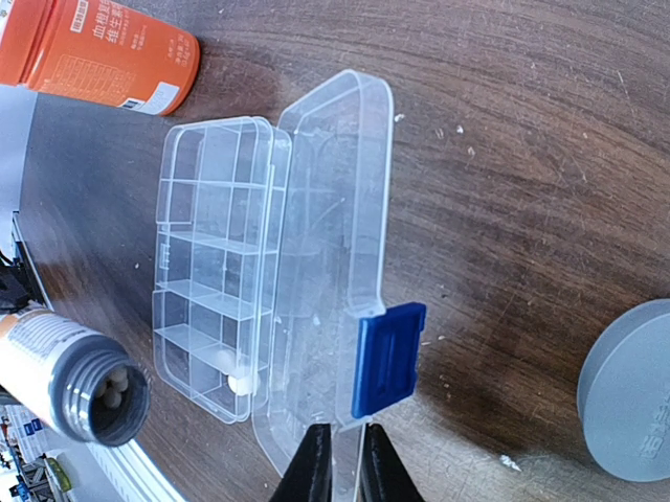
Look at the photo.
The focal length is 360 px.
If a spotlight sweeping sideways lit the blue latch first and then the lid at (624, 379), which way was it moving, right or left?
Answer:
right
Suppose a leash fixed at the camera lets a toy go as far as the bottle at (96, 51) at most. Could the toy get to the blue latch?
Answer:
yes
Suppose the robot picks up the blue latch, then the lid. Which way does its hand move between the picks, left or right?
Answer:
right
